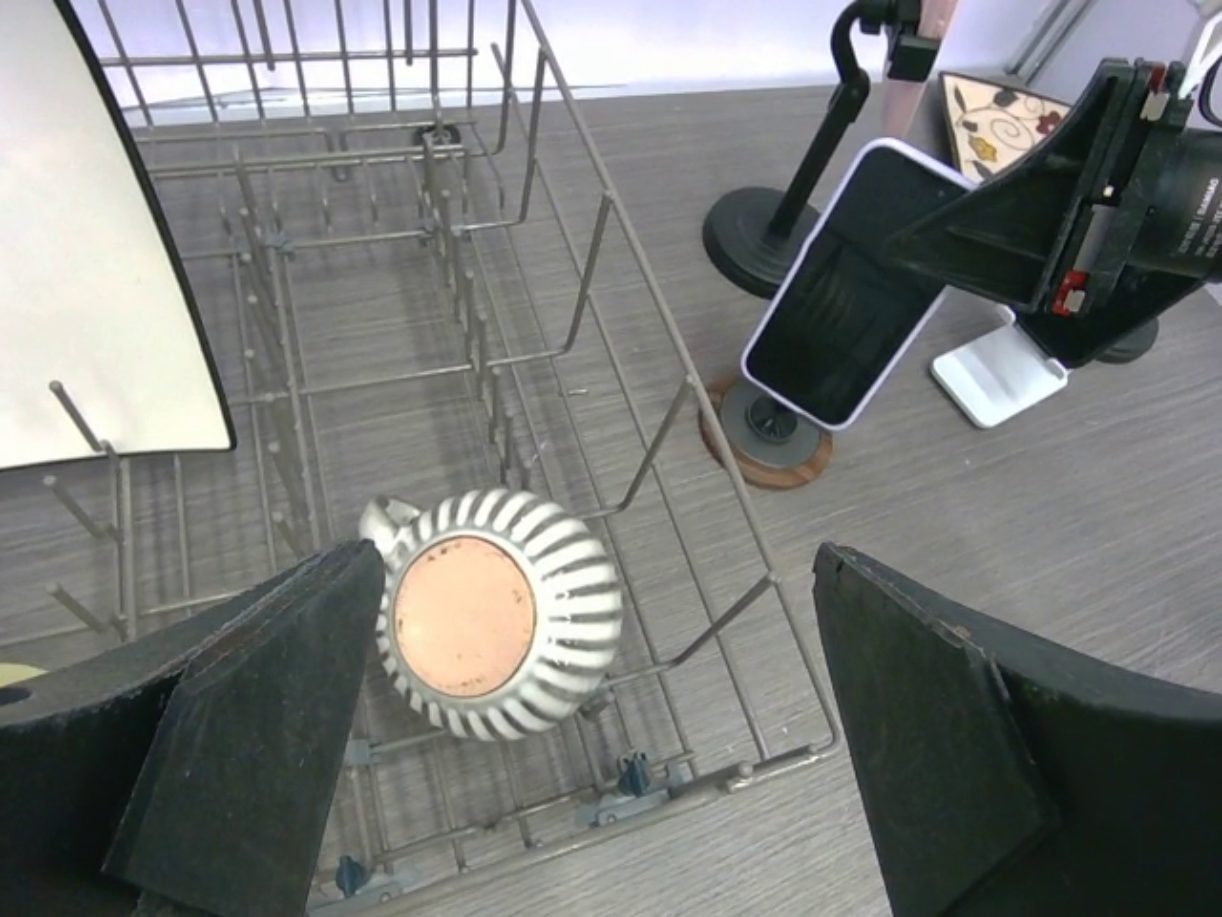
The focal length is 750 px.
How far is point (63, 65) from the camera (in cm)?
23.3
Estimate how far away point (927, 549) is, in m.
0.486
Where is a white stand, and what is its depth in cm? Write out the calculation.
Location: (999, 373)
Opposite edges: (974, 340), (1027, 407)
Size in the image = √((1027 - 974)² + (407 - 340)²) = 85 px
Real size ≈ 6.6 cm
Distance = focal length × real size / size in the image = 750 × 6.6 / 85 = 58.2 cm
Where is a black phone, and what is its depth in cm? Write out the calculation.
Location: (846, 314)
Opposite edges: (790, 405), (939, 163)
Size in the image = √((939 - 790)² + (405 - 163)²) = 284 px
Real size ≈ 14.7 cm
Distance = focal length × real size / size in the image = 750 × 14.7 / 284 = 38.8 cm
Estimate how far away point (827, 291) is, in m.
0.398
